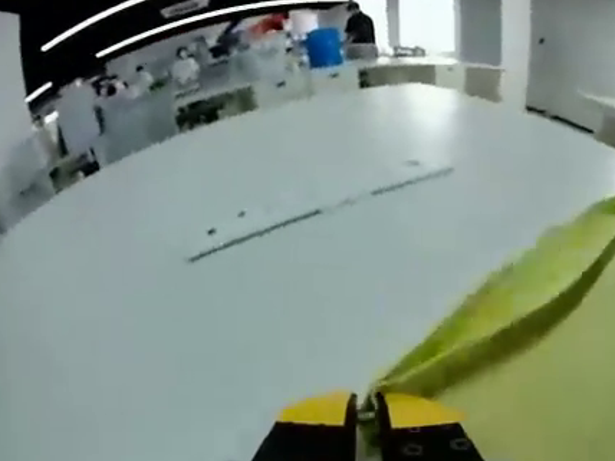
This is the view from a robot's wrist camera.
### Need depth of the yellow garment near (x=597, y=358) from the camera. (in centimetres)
9.6 centimetres

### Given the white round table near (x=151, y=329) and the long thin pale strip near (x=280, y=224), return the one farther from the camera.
the long thin pale strip

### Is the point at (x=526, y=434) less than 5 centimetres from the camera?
no

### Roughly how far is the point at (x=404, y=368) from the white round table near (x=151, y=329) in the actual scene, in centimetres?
16.6 centimetres

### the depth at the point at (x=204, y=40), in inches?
197.1 inches

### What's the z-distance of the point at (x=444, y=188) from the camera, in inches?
10.8 inches

